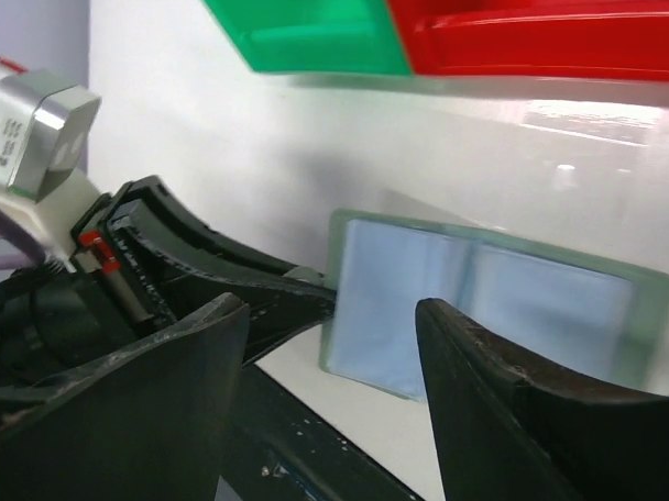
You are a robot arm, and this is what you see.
Input: How far from the camera would you say the spot at pixel x=193, y=29 is (cm)? Just the number.
Output: 36.5
Input: What's the range from the camera to the spot at pixel x=546, y=254 (cm)? Just the number.
Output: 19.5
Input: Give the depth of the spot at pixel x=556, y=277 relative to the camera. [cm] Just the number.
Output: 19.2
Input: Tell me how far it is between the spot at pixel x=556, y=277 and the spot at pixel x=200, y=43. [cm] Just the number.
Output: 32.7
Input: What is the direct line distance between the spot at pixel x=638, y=186 and the spot at pixel x=232, y=297 (cm)? Just the number.
Output: 16.2
Input: Calculate the distance from the spot at pixel x=546, y=254 to the spot at pixel x=193, y=29. [cm] Just the number.
Output: 33.4
Input: Which is at less depth: the spot at pixel x=638, y=186 or the spot at pixel x=232, y=297?
Output: spot at pixel x=232, y=297
Input: what depth is the spot at pixel x=200, y=43 at
[cm] Just the number.
Output: 35.9
